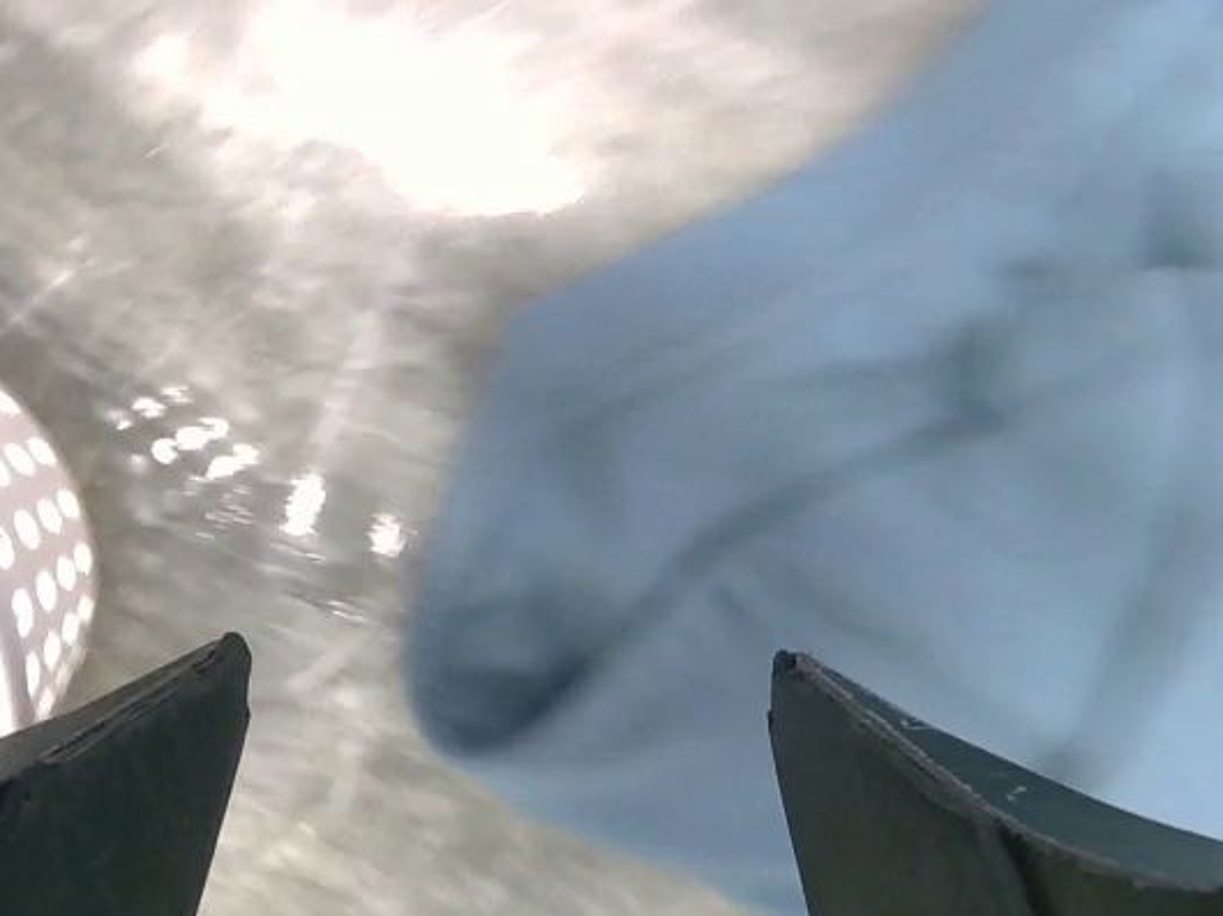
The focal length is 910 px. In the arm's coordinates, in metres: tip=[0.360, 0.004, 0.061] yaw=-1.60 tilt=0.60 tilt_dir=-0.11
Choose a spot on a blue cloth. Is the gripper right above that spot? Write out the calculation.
Blue cloth: pixel (928, 421)
Going straight down, the gripper lands at: (505, 562)
Gap right in the image ≈ 0.094 m
Gap up in the image ≈ 0.034 m
Image right, in the arm's axes = (cos(yaw), sin(yaw)) = (cos(-1.60), sin(-1.60)) = (-0.029, -1.000)
Image up, in the arm's axes = (-sin(yaw), cos(yaw)) = (1.000, -0.029)
Move = gap right · image right + gap up · image up = 0.094 · (-0.029, -1.000) + 0.034 · (1.000, -0.029) = (0.031, -0.095) m
New position = tip + move = (0.360, 0.004) + (0.031, -0.095) = (0.391, -0.091) m
Length of the move = √(0.031² + (-0.095)²) = 0.100 m
Lined up (within 0.02 m)? 0.100 ≥ 0.02, so no
